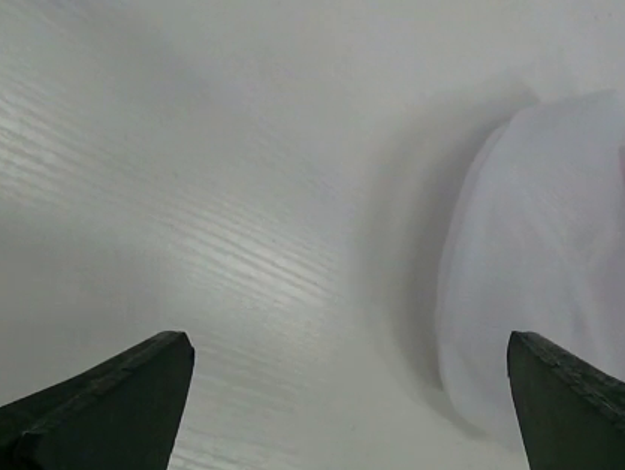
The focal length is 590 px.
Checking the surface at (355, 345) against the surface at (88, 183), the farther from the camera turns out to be the surface at (355, 345).
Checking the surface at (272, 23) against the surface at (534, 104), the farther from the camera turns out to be the surface at (534, 104).
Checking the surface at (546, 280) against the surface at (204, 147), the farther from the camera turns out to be the surface at (546, 280).
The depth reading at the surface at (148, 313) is 10 inches.
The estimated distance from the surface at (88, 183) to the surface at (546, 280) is 10 inches.
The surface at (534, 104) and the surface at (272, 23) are 7 inches apart.
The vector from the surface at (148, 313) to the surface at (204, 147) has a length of 3 inches.
